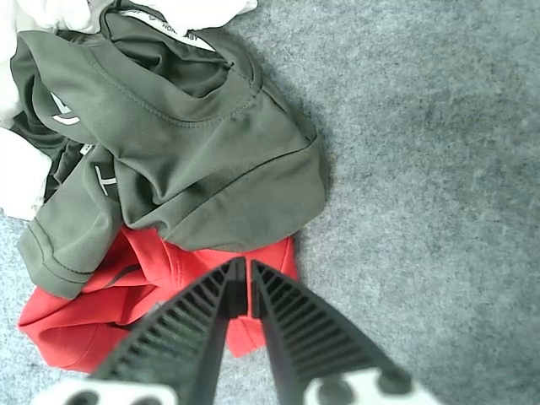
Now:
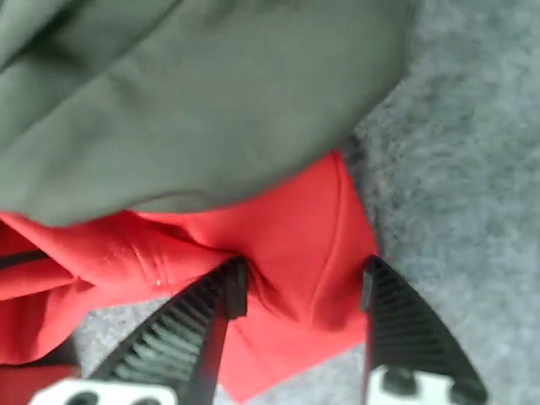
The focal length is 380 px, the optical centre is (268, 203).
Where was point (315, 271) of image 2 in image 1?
hidden
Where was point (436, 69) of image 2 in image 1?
[347, 205]
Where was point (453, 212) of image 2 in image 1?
[351, 267]
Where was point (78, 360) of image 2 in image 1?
hidden
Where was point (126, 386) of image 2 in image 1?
on the gripper
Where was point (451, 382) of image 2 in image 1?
on the gripper
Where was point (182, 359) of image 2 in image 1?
moved
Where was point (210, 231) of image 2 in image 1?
hidden
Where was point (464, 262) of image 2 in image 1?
[355, 291]
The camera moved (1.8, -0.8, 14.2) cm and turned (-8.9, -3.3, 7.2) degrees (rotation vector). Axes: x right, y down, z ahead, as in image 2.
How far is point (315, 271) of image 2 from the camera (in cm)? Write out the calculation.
In image 1: hidden, so can't triangulate
Depth ≈ 11.9 cm
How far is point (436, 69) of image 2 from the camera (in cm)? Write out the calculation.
In image 1: (347, 205)
Lens distortion: small
Without the rotation = (347, 205) rotated by (8.9, 3.3, -7.2) degrees = (367, 134)
Disparity in x = 367 - 436 = -69 px
Pixels from centre = 367 - 268 = 99 px
Depth = (focal length · move right - pixels from centre · move ahead) / disparity = (380 · 1.8 - 99 · 14.2) / (-69) = (684 - 1405.8) / (-69) = -721.8 / (-69) = 10.5 cm
